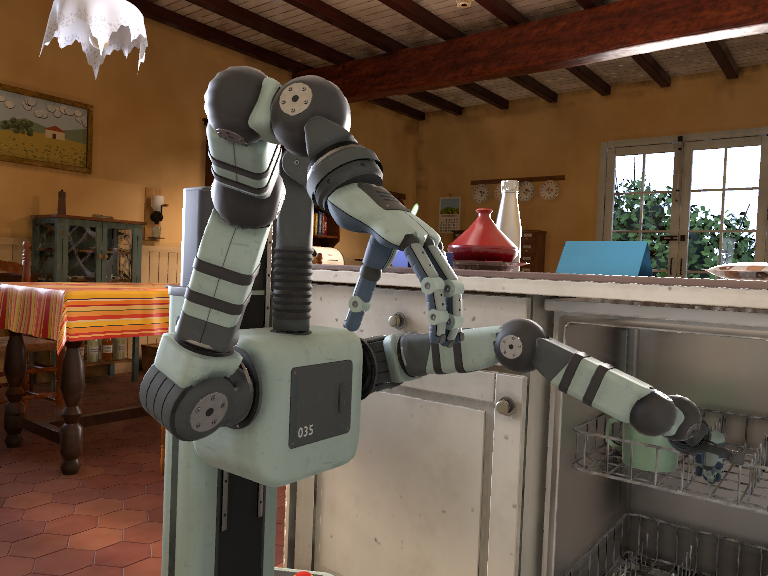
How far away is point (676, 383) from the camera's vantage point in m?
1.56

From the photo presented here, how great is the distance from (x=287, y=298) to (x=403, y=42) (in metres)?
4.92

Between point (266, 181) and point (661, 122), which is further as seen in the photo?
point (661, 122)

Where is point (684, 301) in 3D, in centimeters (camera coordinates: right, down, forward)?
(47.3, 2.1, 97.7)

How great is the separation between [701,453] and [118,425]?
3.04 m

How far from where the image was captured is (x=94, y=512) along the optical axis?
2.18 m

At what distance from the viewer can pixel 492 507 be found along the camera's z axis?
122.6 centimetres

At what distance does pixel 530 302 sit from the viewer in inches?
46.90

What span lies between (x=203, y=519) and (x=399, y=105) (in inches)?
269.09

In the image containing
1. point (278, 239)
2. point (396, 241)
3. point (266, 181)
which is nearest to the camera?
point (396, 241)

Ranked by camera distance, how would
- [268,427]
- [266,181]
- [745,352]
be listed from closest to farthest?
[266,181] < [268,427] < [745,352]

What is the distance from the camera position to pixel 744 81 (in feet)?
18.68

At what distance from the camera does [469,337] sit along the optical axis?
1.05 m

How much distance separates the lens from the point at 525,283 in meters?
1.14

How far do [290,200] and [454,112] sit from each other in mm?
6721

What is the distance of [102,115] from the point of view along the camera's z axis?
4618 mm

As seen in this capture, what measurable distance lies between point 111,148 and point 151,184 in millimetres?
409

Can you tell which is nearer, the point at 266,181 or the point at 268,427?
the point at 266,181

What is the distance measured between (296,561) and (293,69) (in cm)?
528.6

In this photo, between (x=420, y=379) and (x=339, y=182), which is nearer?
(x=339, y=182)

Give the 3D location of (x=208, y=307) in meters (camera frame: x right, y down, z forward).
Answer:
(-0.225, 0.025, 0.795)

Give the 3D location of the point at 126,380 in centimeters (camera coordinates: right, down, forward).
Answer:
(-188.6, 67.7, 454.8)

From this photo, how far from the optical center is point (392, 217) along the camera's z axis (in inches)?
18.62
